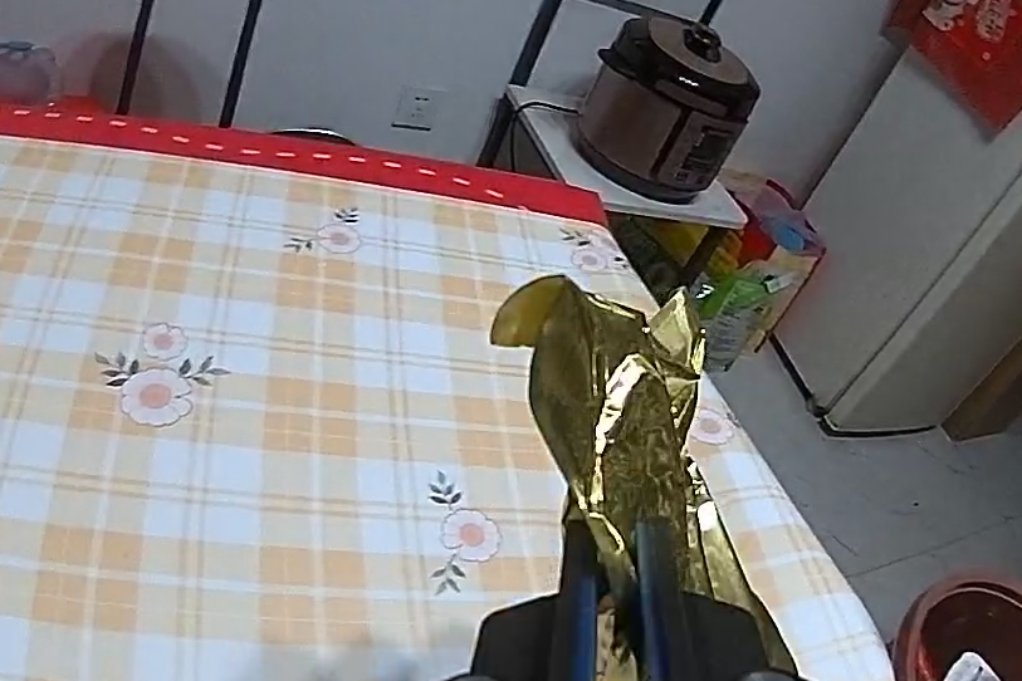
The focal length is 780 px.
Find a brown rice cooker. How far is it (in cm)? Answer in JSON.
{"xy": [671, 102], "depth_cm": 120.1}
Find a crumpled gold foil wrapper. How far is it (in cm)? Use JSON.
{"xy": [626, 419], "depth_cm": 12.7}
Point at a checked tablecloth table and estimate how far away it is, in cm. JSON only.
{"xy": [42, 429], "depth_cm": 30.3}
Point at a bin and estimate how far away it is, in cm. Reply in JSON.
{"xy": [963, 631], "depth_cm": 58.3}
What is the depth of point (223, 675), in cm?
27.2
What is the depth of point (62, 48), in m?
1.014
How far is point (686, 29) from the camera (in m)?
1.257
